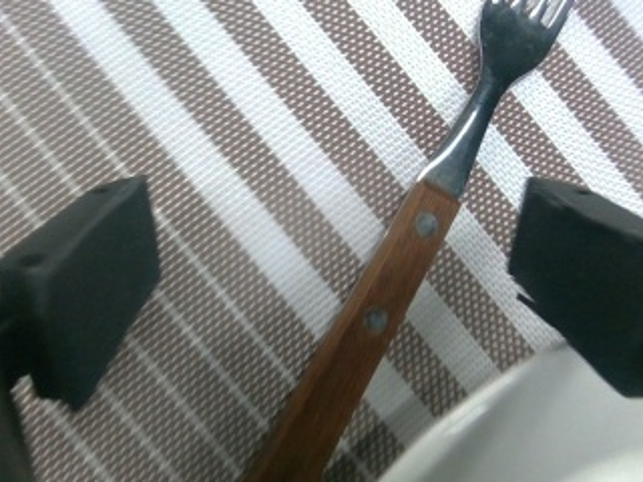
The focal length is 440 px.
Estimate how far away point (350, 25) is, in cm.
12.4
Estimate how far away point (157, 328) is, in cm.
11.1
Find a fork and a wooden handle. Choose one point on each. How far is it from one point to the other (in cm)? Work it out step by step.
Fork: at (519, 31), depth: about 12.5 cm
Wooden handle: at (328, 394), depth: about 9.4 cm
Difference in the image plane: about 11.0 cm
Depth difference = 12.5 - 9.4 = 3.1 cm
Straight-line distance = sqrt(difference in the image plane^2 + depth difference^2) = sqrt(11.0^2 + 3.1^2) = 11.4 cm
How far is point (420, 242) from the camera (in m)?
0.10
